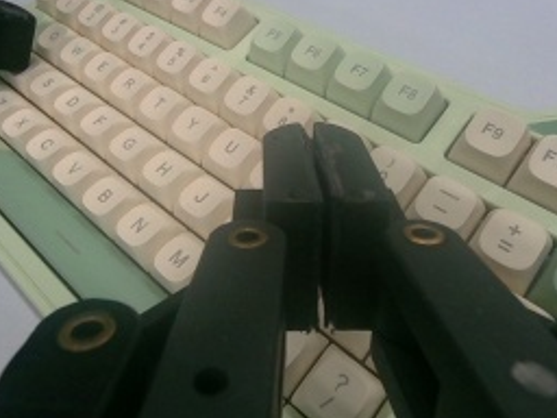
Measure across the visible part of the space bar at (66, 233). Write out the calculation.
Real size ≈ 1.8 cm
Edges: (44, 258), (84, 215)
Size in pixels = √((84 − 44)² + (258 − 215)²) = 59 px
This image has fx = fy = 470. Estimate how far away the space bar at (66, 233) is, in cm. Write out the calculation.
Distance from the camera = focal length × real size ÷ size in pixels = 470 × 1.8 ÷ 59 = 14.3 cm
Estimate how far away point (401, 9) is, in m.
0.233
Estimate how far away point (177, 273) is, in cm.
13.4
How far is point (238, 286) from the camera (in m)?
0.062
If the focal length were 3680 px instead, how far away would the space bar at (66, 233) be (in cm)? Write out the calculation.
Distance from the camera = focal length × real size ÷ size in pixels = 3680 × 1.8 ÷ 59 = 112.3 cm
